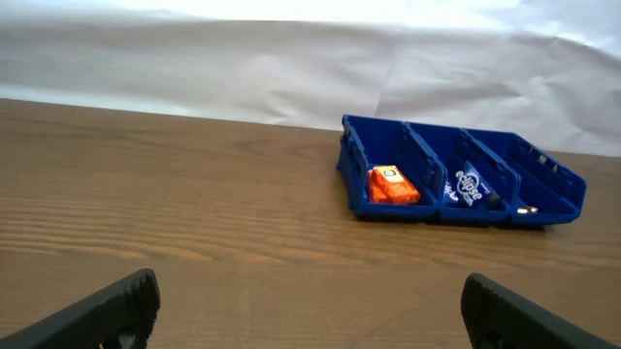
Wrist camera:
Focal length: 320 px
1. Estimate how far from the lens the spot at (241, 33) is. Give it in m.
I'd say 0.526 metres.
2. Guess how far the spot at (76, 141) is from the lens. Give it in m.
Depth: 0.474 metres.
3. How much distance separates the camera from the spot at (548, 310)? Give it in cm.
I'd say 31.7 centimetres.
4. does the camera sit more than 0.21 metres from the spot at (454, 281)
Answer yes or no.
yes
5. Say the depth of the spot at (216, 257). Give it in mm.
It's 321 millimetres away.
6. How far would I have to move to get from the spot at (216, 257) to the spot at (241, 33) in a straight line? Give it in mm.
Estimated: 383 millimetres.
